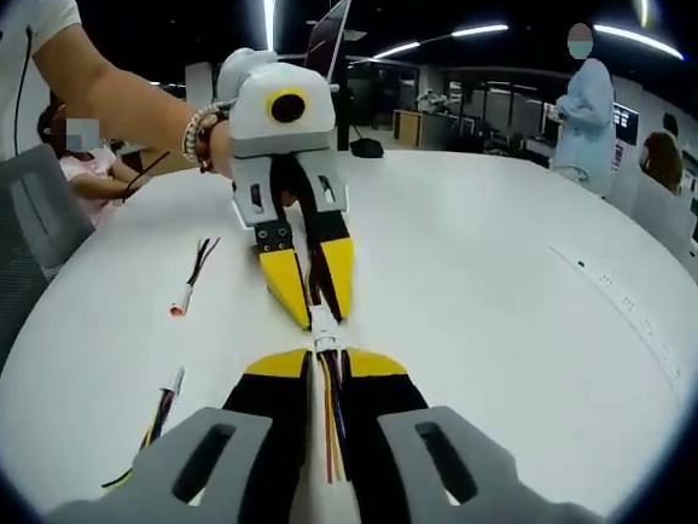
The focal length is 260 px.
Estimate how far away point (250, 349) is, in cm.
13.0
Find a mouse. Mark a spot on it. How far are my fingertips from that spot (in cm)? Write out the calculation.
Where the fingertips would meet: at (341, 343), depth ≈ 12.8 cm
Mouse: at (366, 147), depth ≈ 51.1 cm
Forward = object depth - fingertip depth = 51.1 - 12.8 = 38.3 cm
Right of the fingertips ≈ 8.5 cm
Down from the fingertips ≈ -24.9 cm
Straight-line distance = sqrt(forward^2 + right^2 + down^2) = sqrt(38.3^2 + 8.5^2 + (-24.9)^2) = 46.5 cm
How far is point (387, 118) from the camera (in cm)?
527.0
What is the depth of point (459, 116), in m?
4.140
